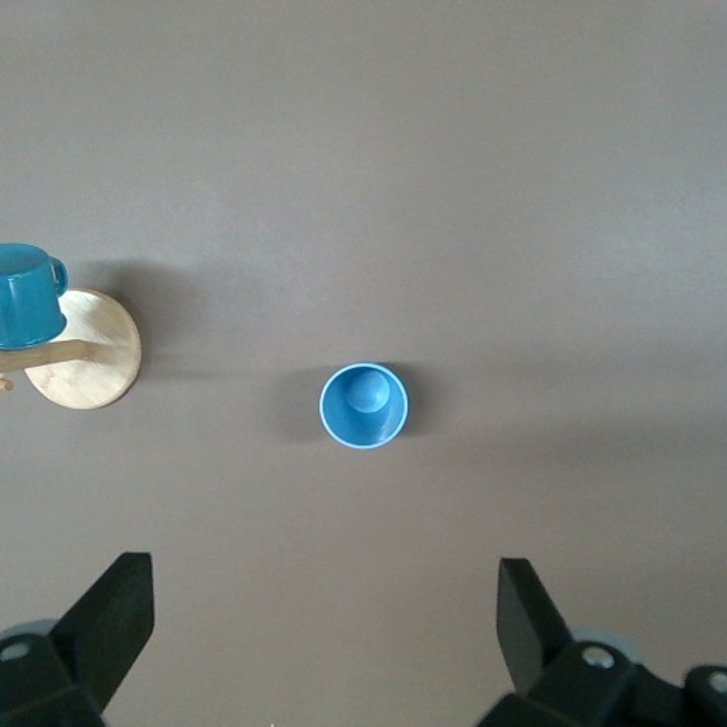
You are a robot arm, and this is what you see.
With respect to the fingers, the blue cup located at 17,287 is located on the left.
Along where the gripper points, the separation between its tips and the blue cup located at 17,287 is 321 mm.
